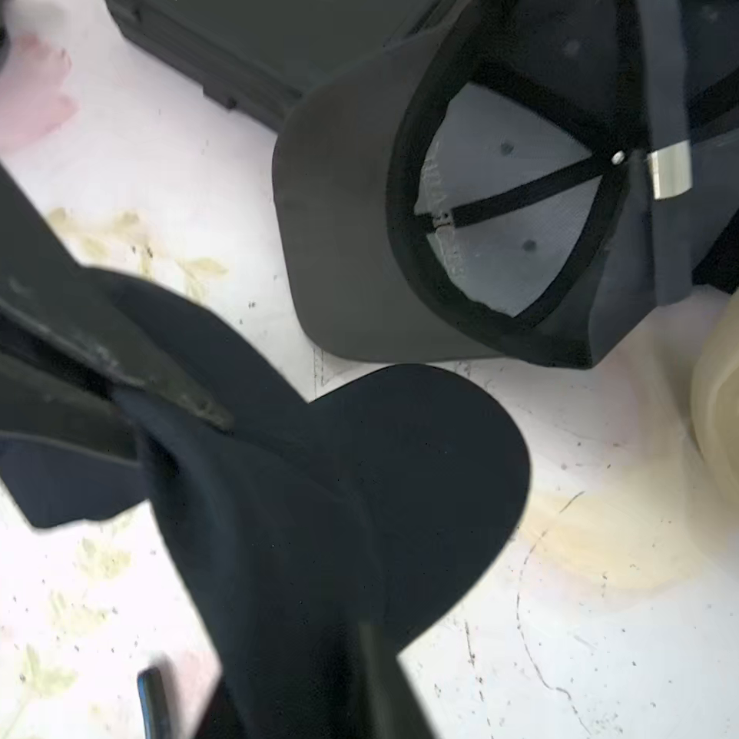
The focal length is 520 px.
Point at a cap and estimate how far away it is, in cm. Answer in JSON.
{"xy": [511, 176], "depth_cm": 36.0}
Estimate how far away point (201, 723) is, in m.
0.07
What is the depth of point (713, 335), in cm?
25.9
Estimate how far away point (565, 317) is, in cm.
30.2
